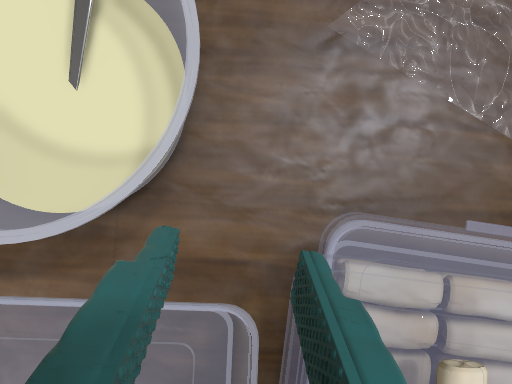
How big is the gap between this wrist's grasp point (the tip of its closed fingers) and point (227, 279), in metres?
0.171

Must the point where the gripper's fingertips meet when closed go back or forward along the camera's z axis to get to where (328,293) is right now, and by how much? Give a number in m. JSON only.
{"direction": "back", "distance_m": 0.044}

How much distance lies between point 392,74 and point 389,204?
10.8 centimetres

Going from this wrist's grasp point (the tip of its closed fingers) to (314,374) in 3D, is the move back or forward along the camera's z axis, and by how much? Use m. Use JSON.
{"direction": "back", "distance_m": 0.063}

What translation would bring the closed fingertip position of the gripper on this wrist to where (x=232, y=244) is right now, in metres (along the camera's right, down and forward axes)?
(-0.010, 0.010, 0.168)

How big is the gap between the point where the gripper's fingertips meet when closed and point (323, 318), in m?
0.067

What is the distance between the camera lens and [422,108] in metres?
0.386

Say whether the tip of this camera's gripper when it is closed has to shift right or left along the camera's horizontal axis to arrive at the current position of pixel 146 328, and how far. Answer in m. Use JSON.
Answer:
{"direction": "left", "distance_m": 0.023}

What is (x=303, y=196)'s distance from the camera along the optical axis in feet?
1.241

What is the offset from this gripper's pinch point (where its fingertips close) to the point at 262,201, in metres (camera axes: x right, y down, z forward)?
(0.014, -0.024, 0.171)

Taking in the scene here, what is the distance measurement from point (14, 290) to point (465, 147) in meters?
0.380

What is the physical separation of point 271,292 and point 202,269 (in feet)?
0.191

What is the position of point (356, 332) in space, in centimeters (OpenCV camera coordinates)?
(3.0, 4.1, 13.7)

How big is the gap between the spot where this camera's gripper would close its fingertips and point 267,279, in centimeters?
17.3

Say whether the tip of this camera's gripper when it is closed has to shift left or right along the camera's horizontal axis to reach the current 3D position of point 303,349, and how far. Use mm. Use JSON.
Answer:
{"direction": "right", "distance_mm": 26}

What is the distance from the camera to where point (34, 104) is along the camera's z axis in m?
0.345

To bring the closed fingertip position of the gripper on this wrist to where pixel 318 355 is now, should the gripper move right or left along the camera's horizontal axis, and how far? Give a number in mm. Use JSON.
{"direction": "right", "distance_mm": 28}

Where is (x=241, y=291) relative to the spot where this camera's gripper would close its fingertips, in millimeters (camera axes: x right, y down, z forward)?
(-3, 47, 166)

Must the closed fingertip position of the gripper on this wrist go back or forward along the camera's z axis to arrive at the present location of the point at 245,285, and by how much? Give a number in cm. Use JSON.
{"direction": "forward", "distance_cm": 16.7}

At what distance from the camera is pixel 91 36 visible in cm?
34.9
